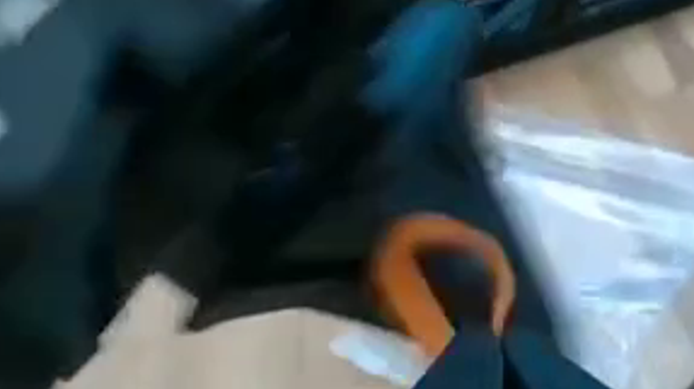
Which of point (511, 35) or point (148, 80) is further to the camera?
point (511, 35)

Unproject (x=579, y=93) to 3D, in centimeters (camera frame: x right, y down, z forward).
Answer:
(14.5, -6.3, 48.0)

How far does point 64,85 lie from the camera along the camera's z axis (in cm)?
11.8

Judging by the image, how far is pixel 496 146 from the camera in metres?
0.47

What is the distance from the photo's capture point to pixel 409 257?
0.524 ft

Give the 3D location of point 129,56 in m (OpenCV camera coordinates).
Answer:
(-0.033, -0.021, 0.126)

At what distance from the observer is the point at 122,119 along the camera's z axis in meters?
0.13

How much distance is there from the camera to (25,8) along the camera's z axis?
0.12 metres

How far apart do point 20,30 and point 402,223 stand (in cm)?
7.8

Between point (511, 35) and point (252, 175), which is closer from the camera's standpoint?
point (252, 175)

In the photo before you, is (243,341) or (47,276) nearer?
(47,276)

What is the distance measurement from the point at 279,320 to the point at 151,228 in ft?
0.95

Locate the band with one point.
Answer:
(441, 266)

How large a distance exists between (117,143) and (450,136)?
74mm

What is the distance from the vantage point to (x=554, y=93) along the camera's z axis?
1.600ft

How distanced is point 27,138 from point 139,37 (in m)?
0.03

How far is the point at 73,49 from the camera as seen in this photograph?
122 mm

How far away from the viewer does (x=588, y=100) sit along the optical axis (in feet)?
1.55
